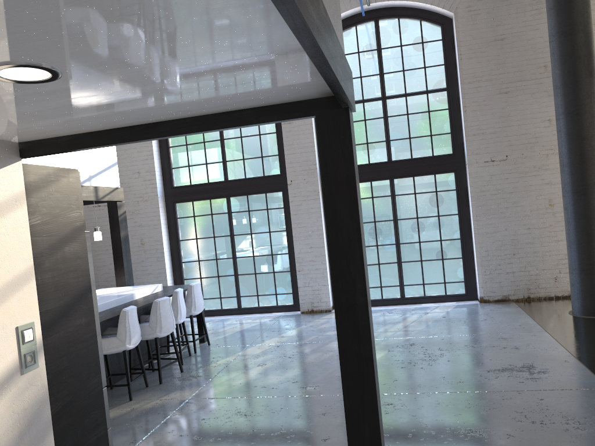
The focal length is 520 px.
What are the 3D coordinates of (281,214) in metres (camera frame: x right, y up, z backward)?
(-0.29, 0.30, -9.42)

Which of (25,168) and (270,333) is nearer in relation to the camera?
(25,168)

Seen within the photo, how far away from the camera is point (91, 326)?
3.46 meters

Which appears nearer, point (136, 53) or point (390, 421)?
point (136, 53)

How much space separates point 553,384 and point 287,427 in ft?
7.90

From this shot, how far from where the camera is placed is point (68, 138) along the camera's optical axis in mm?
2784

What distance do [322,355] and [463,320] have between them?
7.64 ft

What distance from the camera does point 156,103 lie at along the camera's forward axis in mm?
2273

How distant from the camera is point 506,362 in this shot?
534 centimetres

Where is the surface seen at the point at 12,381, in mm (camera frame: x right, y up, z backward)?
(-1468, -775, -2655)

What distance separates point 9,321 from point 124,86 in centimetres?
149

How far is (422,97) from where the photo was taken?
880 centimetres

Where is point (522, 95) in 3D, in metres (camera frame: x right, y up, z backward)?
(3.56, 2.15, -8.17)

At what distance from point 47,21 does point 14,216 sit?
1765 millimetres

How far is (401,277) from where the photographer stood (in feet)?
29.5

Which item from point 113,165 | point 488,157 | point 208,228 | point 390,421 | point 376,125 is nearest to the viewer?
point 390,421

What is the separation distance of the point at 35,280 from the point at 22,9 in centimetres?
201

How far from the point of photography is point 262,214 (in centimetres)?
949

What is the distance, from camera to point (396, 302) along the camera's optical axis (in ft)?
29.5

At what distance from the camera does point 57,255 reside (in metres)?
3.20

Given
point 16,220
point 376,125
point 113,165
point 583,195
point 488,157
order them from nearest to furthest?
point 16,220, point 583,195, point 113,165, point 488,157, point 376,125

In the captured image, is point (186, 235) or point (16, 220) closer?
point (16, 220)

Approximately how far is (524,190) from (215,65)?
24.6 ft
